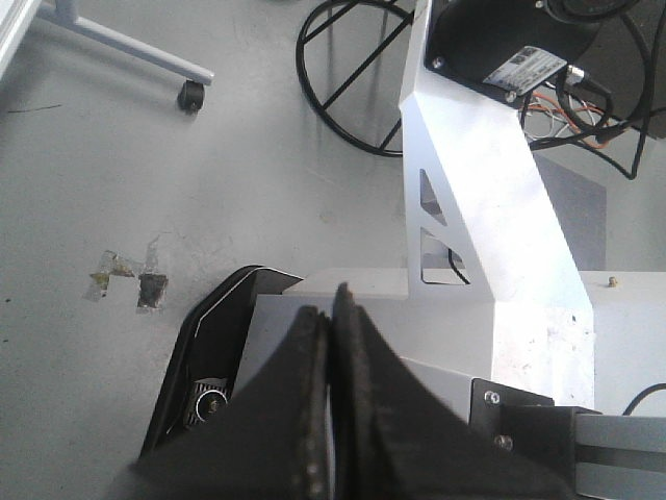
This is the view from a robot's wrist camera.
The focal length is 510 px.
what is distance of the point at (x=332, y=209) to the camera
Looks like 1.221 metres.
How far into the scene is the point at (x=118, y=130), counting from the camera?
1.053 metres or so.
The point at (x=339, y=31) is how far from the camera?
The depth is 1.400 metres.
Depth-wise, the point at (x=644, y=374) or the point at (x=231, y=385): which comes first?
I'd say the point at (x=644, y=374).
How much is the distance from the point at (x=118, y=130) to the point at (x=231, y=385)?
That's roughly 0.579 metres.
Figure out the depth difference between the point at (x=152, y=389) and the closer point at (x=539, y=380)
The gap is 0.469 metres.
